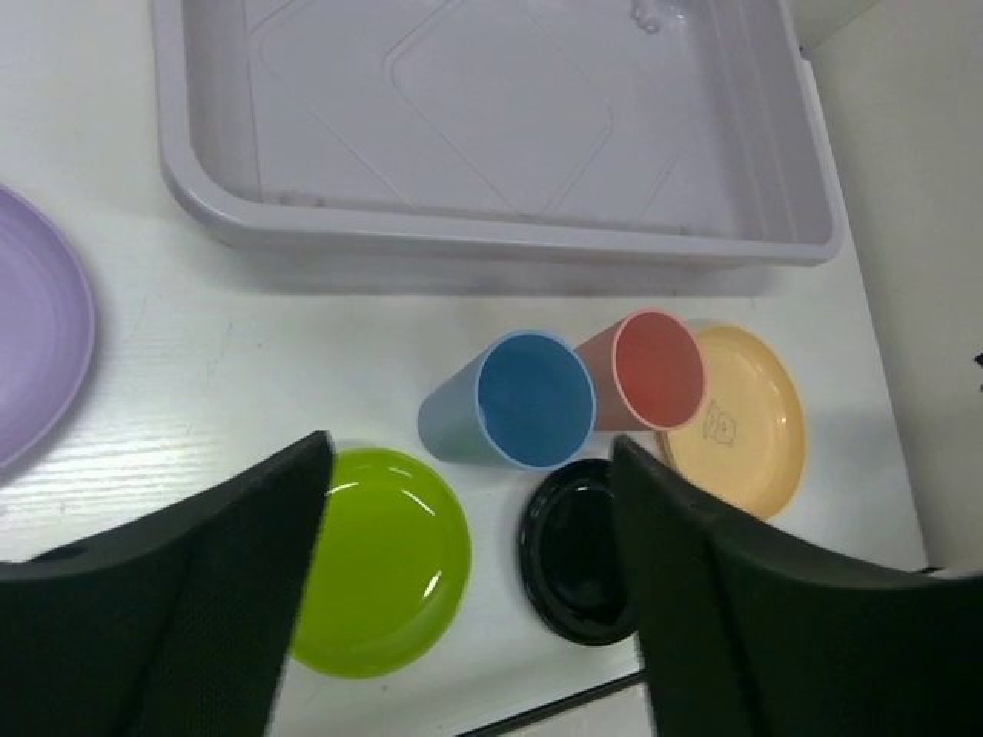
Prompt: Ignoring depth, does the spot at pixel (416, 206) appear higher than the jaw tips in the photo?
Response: Yes.

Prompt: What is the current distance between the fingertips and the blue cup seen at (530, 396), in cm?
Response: It measures 28.1 cm.

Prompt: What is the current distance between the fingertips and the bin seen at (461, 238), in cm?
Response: It measures 25.4 cm.

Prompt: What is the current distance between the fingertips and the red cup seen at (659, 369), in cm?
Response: It measures 34.6 cm.

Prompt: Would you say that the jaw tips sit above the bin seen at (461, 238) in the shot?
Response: No.

